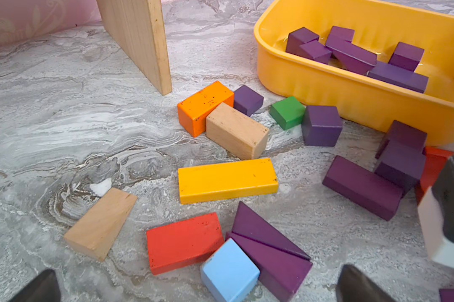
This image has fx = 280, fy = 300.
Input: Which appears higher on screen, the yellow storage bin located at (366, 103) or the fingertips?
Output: the yellow storage bin located at (366, 103)
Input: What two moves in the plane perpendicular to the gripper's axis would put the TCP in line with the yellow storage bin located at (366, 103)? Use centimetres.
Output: right 16.8 centimetres and down 2.7 centimetres
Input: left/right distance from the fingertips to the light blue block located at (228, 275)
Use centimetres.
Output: right 2.0 centimetres
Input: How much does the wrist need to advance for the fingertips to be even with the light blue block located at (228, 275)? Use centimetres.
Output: 6.6 centimetres
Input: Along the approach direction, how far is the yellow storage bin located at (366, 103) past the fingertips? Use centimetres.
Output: 19.8 centimetres
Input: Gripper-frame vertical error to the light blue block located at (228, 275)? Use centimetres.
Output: down 9.0 centimetres
